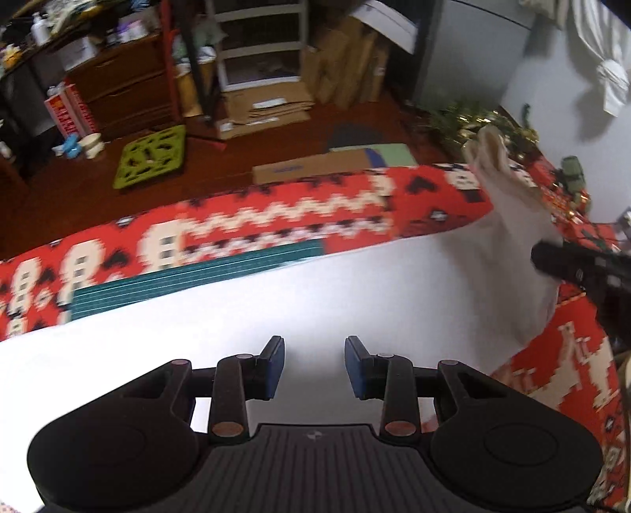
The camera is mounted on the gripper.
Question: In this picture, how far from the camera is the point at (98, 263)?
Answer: About 27.3 centimetres.

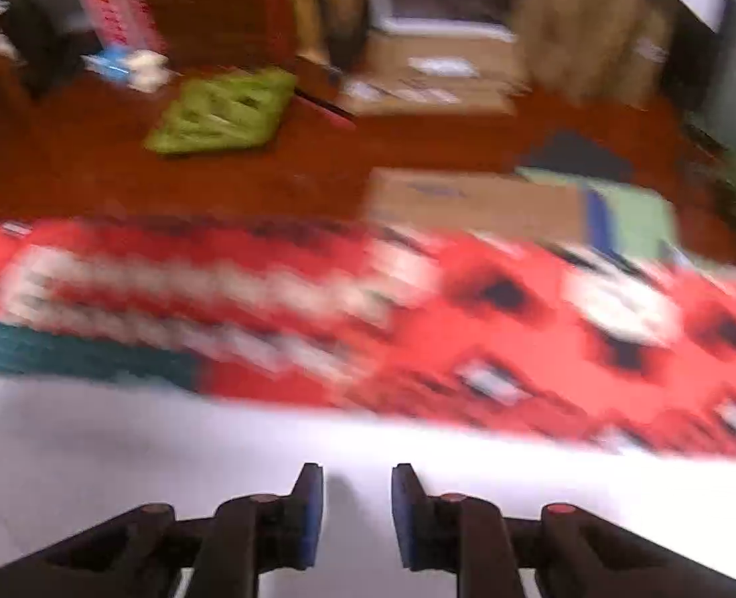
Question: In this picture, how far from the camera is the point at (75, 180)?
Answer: About 121.2 centimetres.

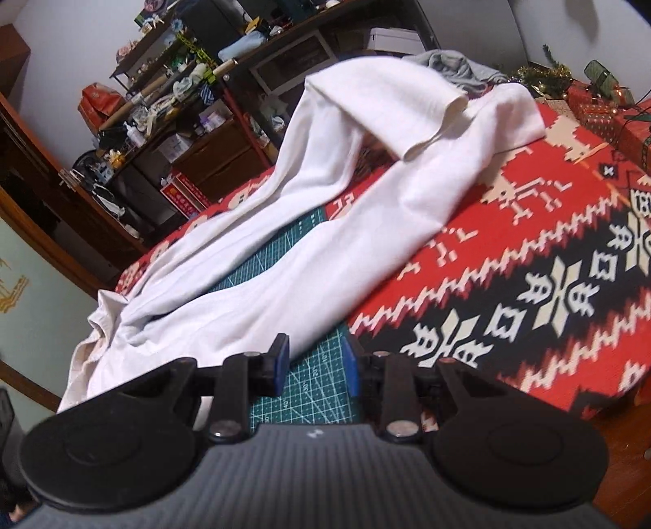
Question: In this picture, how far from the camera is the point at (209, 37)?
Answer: About 106.5 centimetres.

